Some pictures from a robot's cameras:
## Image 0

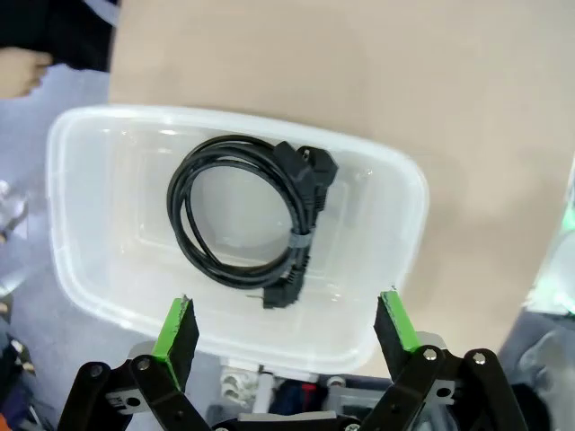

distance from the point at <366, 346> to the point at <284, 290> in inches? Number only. 3.9
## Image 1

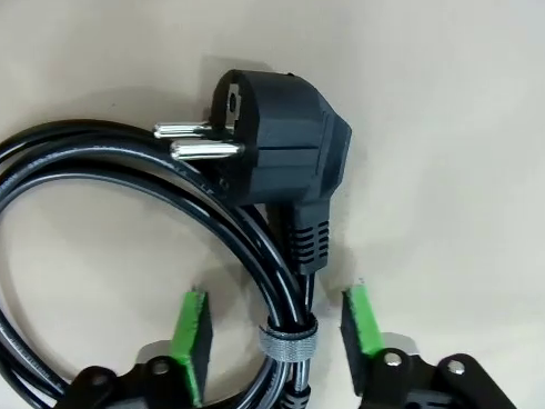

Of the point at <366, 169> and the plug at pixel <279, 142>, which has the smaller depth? plug at pixel <279, 142>
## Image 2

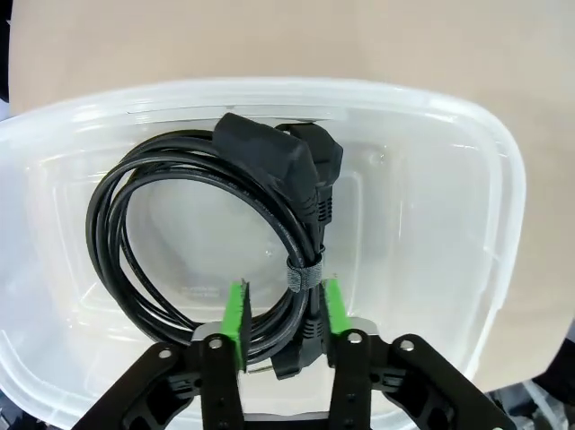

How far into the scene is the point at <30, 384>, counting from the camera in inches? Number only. 7.0
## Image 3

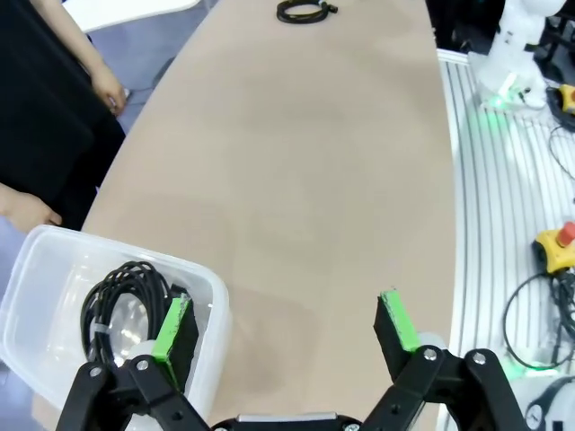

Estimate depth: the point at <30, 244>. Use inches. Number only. 14.3
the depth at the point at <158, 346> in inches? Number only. 4.0
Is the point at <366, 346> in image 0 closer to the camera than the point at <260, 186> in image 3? yes
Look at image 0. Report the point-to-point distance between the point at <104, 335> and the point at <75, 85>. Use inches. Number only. 54.5
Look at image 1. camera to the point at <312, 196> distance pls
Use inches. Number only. 4.6
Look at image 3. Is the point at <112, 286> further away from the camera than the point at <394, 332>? yes
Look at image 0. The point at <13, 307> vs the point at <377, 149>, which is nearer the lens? point at <377, 149>
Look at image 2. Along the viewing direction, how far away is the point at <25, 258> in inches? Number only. 8.3
